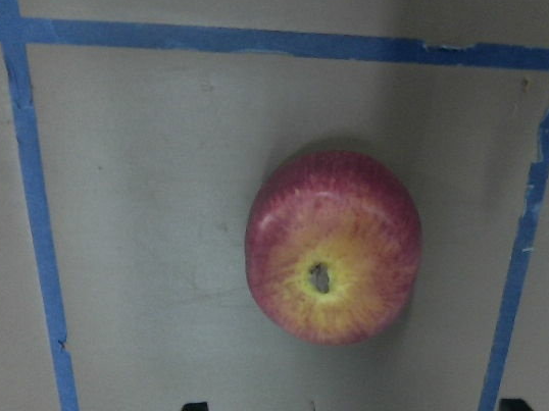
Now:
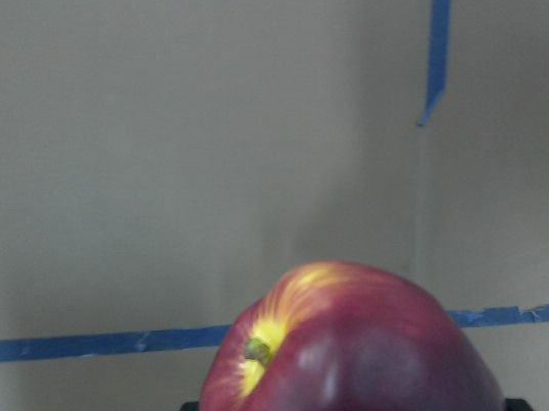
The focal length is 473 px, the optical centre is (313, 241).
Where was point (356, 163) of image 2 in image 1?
out of view
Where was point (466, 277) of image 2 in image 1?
out of view
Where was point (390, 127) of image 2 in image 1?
out of view
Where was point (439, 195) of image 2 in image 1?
out of view
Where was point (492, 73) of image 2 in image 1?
out of view
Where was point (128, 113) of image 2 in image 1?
out of view
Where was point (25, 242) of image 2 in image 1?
out of view
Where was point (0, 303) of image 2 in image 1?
out of view
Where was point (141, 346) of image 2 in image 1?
out of view
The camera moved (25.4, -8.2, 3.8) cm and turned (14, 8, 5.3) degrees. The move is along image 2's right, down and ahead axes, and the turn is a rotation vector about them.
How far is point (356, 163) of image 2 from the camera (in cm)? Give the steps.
Match in image 1: out of view, so can't triangulate
Estimated depth: about 22.5 cm
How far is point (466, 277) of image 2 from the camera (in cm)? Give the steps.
Match in image 1: out of view, so can't triangulate
Estimated depth: about 24.4 cm
